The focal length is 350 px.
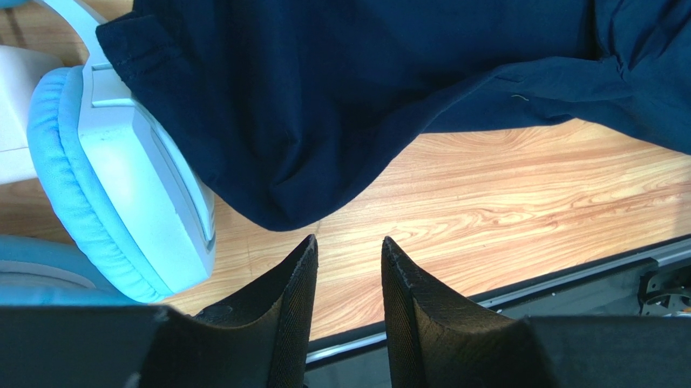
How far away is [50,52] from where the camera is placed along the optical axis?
194mm

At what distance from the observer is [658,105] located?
1.042ft

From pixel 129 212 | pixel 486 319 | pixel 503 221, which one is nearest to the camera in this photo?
pixel 486 319

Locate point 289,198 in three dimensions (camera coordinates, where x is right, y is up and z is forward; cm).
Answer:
(-4.1, -0.1, 23.7)

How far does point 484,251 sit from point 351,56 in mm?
217

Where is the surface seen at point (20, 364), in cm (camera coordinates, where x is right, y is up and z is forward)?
(-2.8, -1.4, 3.0)

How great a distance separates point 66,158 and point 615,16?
1.300ft

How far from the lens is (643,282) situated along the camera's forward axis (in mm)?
420

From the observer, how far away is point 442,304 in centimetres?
7.9

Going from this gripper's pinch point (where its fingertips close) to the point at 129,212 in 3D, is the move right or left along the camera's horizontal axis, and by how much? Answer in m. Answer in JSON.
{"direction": "left", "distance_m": 0.092}

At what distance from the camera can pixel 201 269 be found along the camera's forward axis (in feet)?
0.579

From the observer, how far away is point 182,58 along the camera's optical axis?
19.8cm

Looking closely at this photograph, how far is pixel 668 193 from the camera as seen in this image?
0.395 m

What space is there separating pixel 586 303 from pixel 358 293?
286mm

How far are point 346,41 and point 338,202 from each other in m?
0.111

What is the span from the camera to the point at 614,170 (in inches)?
14.04

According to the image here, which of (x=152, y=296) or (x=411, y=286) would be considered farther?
(x=152, y=296)

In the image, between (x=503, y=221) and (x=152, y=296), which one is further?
(x=503, y=221)

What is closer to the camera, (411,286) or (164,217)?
(411,286)

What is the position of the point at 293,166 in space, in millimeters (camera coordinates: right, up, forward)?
(-39, 22, 242)

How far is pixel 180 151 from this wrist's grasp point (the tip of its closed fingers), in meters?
0.091

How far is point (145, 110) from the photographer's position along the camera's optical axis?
0.500ft

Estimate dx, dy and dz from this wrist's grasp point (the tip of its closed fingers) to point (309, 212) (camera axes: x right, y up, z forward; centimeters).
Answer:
(-2.7, 0.9, 8.9)

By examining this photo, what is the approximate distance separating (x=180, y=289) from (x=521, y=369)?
0.181 metres

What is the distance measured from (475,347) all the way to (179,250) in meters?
0.155

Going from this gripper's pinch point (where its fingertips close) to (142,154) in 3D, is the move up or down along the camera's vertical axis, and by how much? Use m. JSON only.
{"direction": "up", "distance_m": 0.036}

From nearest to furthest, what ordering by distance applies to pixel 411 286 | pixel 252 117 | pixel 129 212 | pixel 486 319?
1. pixel 486 319
2. pixel 411 286
3. pixel 129 212
4. pixel 252 117
